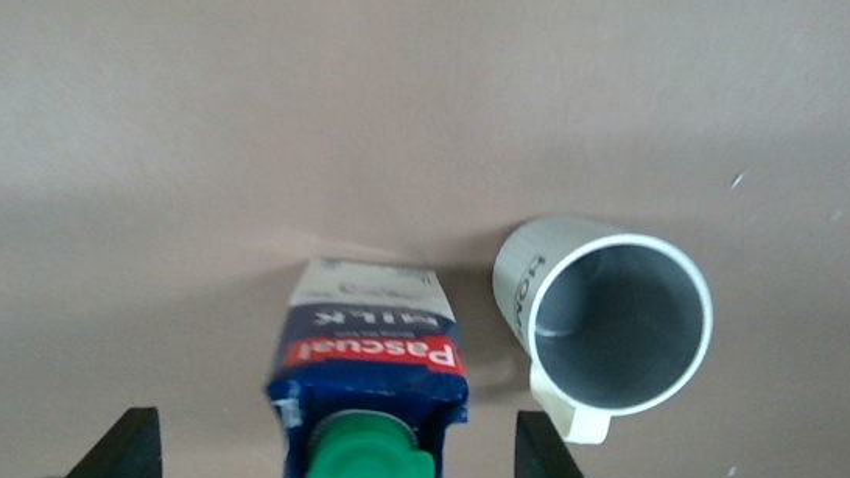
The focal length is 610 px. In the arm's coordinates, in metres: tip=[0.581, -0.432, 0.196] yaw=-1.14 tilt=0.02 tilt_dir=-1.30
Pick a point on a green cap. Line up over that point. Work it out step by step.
Green cap: at (368, 477)
Where the gripper would land: (337, 442)
Gap right in the picture ≈ 0.009 m
Gap up in the picture ≈ -0.010 m
Picture right, in the arm's axes = (cos(yaw), sin(yaw)) = (cos(-1.14), sin(-1.14)) = (0.418, -0.909)
Picture up, in the arm's axes = (-sin(yaw), cos(yaw)) = (0.909, 0.418)
Move = gap right × picture right + gap up × picture up = 0.009 × (0.418, -0.909) + (-0.010) × (0.909, 0.418) = (-0.005, -0.012) m
Target = tip + move = (0.581, -0.432) + (-0.005, -0.012) = (0.576, -0.444) m
Distance to move = √((-0.005)² + (-0.012)²) = 0.013 m
Lined up already (within 0.02 m)? 0.013 < 0.02, so yes
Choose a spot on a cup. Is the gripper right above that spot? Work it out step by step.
Cup: at (607, 305)
Where the gripper would land: (337, 442)
Gap right in the picture ≈ 0.149 m
Gap up in the picture ≈ -0.008 m, after correcting for the viewing angle (in raw pixels, the point is above the landing spot)
Picture right, in the arm's axes = (cos(yaw), sin(yaw)) = (cos(-1.14), sin(-1.14)) = (0.418, -0.909)
Picture up, in the arm's axes = (-sin(yaw), cos(yaw)) = (0.909, 0.418)
Move = gap right × picture right + gap up × picture up = 0.149 × (0.418, -0.909) + (-0.008) × (0.909, 0.418) = (0.055, -0.139) m
Target = tip + move = (0.581, -0.432) + (0.055, -0.139) = (0.636, -0.571) m
Distance to move = √(0.055² + (-0.139)²) = 0.149 m
Lined up (within 0.02 m)? 0.149 ≥ 0.02, so no
